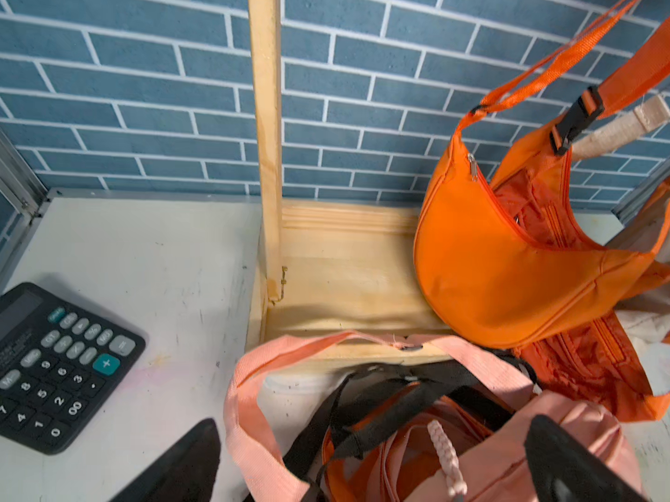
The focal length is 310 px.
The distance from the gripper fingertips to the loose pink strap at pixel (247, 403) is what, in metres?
0.221
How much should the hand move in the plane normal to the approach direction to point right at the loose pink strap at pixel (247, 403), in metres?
left 0.109, down 0.150
